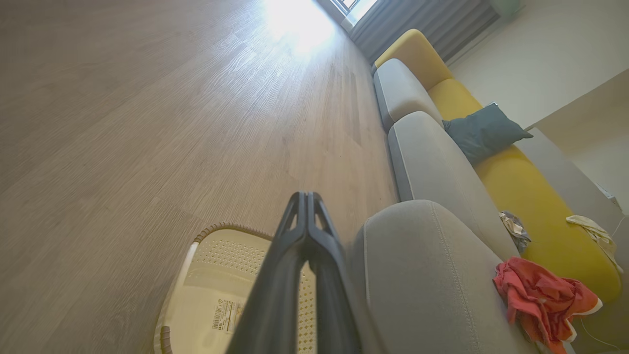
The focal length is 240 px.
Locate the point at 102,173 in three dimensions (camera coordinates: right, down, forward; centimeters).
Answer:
(-41.2, 0.7, 46.0)

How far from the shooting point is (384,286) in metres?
0.60

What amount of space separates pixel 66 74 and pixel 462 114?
243.4 cm

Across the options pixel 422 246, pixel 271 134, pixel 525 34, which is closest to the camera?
pixel 422 246

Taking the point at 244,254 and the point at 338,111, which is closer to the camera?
the point at 244,254

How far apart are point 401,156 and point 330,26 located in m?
1.97

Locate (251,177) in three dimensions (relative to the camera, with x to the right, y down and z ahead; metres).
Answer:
(-0.179, 0.023, 0.710)

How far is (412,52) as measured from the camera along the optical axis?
2531 millimetres

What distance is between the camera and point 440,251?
22.03 inches

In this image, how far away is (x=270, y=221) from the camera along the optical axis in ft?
2.20

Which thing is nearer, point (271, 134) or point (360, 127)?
point (271, 134)

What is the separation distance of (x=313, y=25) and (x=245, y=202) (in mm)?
2082

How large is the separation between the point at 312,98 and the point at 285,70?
0.20 metres

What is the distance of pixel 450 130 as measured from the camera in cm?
184.1

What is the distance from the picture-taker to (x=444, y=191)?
3.708 feet

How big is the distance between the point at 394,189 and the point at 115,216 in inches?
50.55

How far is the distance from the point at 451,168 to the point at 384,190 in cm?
34.4

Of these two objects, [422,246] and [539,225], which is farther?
[539,225]

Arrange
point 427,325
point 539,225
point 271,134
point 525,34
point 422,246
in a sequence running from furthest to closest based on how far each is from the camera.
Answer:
point 525,34 > point 539,225 > point 271,134 > point 422,246 > point 427,325

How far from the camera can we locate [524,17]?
2.61 m

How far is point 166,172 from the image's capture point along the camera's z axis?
54.8 centimetres

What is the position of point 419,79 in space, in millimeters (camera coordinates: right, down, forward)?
(1187, -1011, 2664)

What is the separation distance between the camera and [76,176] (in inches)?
16.91
